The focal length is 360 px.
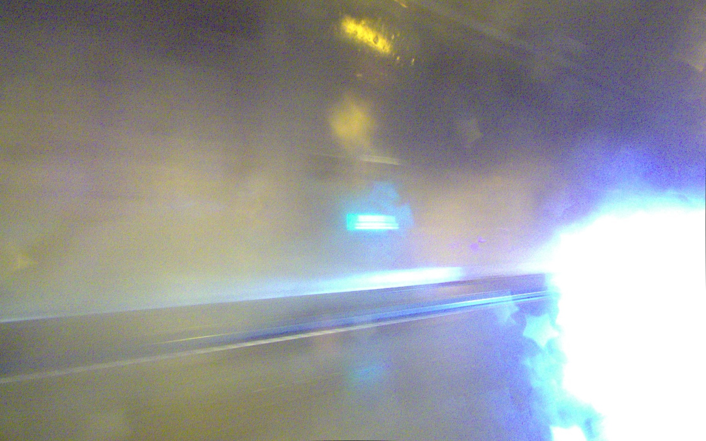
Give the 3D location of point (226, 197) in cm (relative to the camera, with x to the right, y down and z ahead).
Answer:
(-214, -41, 600)

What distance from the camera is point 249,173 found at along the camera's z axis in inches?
243

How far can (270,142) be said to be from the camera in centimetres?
628

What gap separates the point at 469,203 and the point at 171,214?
6.63 m

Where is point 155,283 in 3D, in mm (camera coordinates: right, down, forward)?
(-2961, 851, 5351)

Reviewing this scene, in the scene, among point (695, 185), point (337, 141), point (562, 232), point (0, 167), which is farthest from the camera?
point (695, 185)

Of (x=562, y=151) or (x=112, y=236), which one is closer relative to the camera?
(x=112, y=236)

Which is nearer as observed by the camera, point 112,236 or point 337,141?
point 112,236

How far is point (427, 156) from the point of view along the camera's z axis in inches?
320

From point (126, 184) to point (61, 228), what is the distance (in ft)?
3.16

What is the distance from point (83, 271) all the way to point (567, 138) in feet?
39.1

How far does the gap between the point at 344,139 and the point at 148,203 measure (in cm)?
356

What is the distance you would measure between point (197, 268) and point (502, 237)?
7.54 metres

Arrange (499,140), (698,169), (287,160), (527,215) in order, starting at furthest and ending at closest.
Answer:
(698,169)
(527,215)
(499,140)
(287,160)

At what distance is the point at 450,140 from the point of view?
27.6 feet

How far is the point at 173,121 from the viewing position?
218 inches

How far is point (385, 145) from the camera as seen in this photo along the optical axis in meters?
7.54

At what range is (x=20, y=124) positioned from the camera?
15.3 feet

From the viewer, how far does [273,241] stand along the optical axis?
21.0 feet

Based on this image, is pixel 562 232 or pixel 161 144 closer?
pixel 161 144

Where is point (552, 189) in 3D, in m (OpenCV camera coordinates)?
(5.91, -0.96, 10.87)

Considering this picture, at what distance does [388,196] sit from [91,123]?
5.20m

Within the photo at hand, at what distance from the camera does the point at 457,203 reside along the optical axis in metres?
8.72
